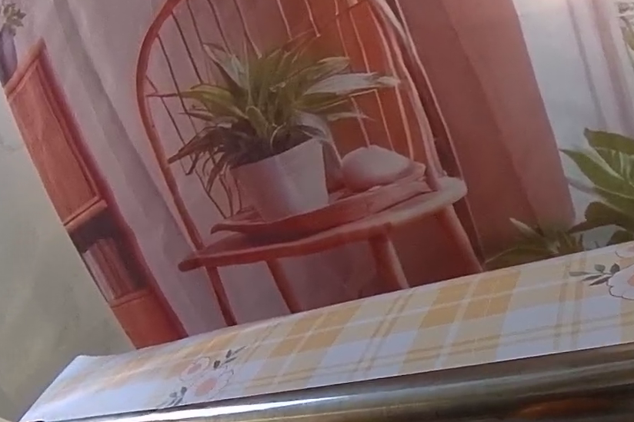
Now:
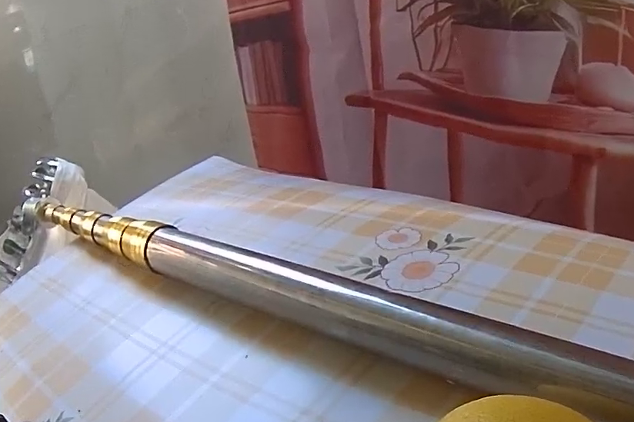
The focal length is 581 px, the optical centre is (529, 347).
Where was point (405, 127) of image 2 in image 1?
[233, 272]
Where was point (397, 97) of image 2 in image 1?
[217, 249]
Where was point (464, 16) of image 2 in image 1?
[236, 158]
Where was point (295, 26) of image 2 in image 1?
[117, 218]
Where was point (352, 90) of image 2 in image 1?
[181, 257]
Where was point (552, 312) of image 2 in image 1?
[289, 379]
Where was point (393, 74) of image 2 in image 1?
[206, 231]
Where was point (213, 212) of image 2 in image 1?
[77, 400]
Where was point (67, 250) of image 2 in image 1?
out of view
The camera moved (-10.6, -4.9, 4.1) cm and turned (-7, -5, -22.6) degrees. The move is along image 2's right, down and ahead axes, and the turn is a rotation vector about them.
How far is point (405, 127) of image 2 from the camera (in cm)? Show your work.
Match in image 1: (233, 272)
Lens distortion: too large to triangulate
Estimated depth ≈ 72.3 cm
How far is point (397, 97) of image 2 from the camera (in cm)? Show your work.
Match in image 1: (217, 249)
Lens distortion: too large to triangulate
Estimated depth ≈ 69.7 cm
